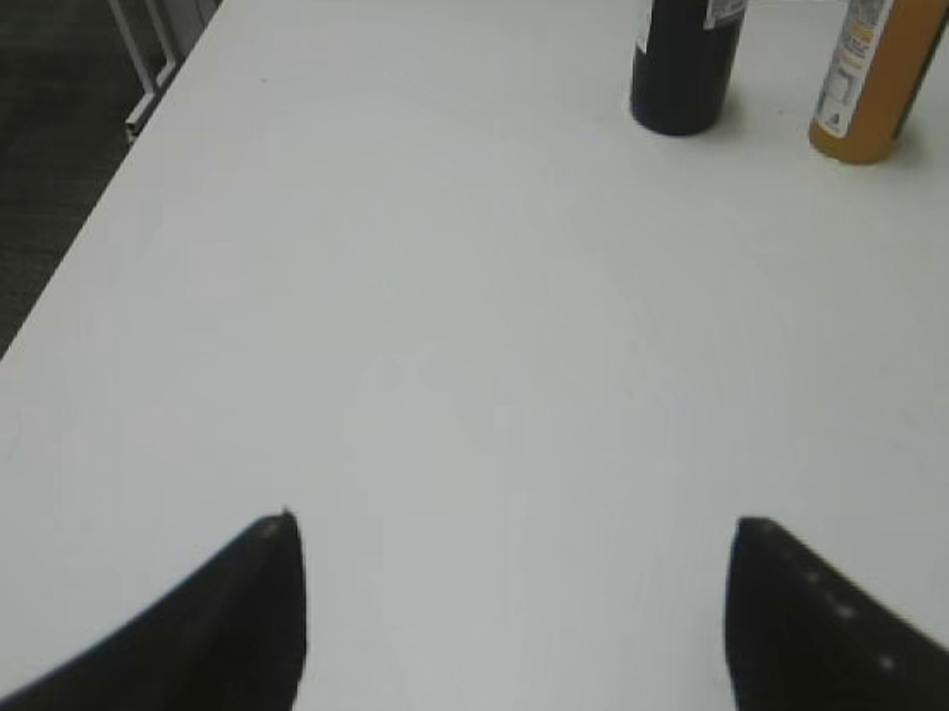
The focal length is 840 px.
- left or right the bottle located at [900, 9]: right
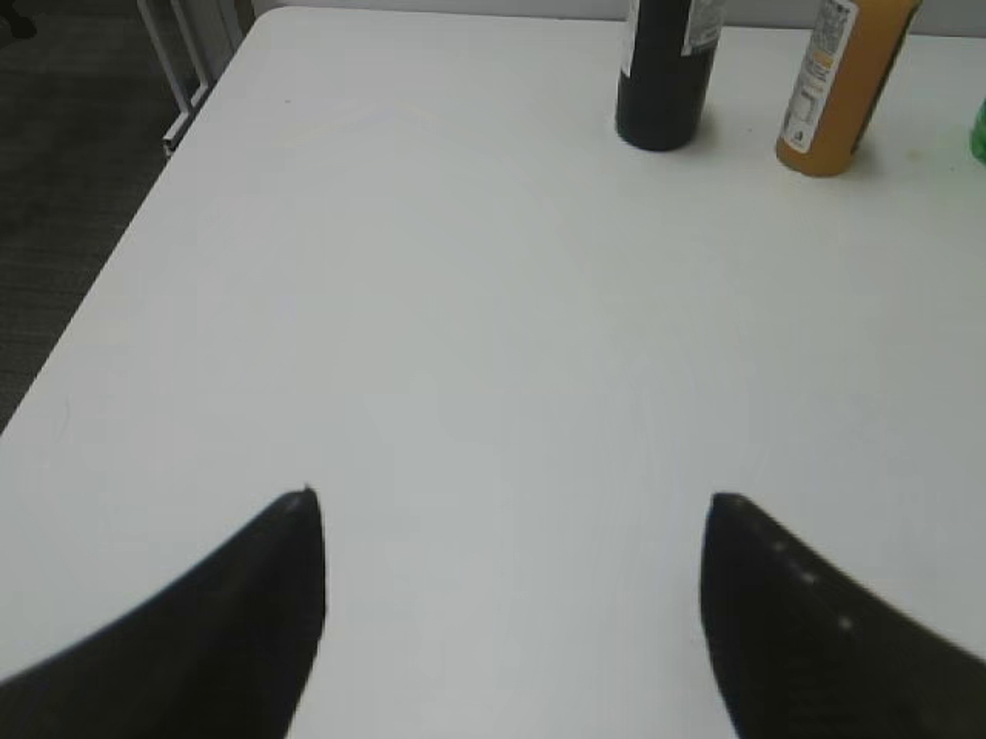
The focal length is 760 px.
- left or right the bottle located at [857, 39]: right
